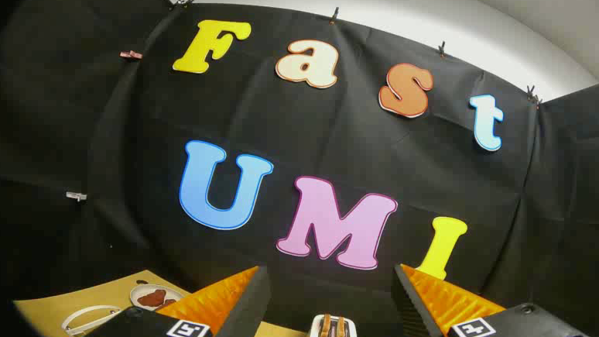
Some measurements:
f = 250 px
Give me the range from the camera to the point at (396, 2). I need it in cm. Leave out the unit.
98.3
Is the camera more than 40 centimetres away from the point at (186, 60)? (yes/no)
Yes.
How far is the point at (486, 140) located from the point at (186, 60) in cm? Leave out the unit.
129.1
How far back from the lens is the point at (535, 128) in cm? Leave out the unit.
80.2
